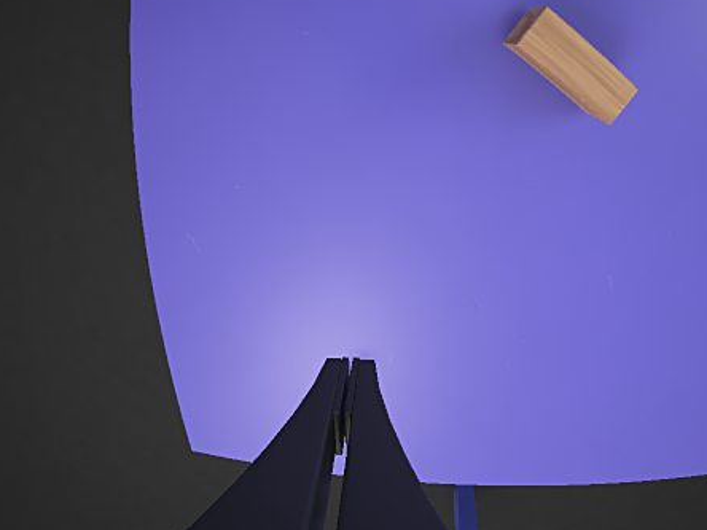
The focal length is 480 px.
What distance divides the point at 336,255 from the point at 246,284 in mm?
83

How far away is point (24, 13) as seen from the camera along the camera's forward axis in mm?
986

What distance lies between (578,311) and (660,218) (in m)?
0.103

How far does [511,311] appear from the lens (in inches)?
14.63

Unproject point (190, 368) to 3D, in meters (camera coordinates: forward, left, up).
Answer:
(0.444, 0.161, -0.101)

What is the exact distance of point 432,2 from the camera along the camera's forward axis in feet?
0.896

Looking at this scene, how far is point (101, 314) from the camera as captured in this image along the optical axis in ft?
4.646

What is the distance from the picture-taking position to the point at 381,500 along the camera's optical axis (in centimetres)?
6.6

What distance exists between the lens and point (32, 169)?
1.204 metres

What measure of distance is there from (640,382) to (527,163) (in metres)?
0.255

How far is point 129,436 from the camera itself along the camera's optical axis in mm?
1703

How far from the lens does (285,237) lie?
1.198 ft

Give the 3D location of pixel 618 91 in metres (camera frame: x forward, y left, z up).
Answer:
(0.240, -0.156, 0.104)
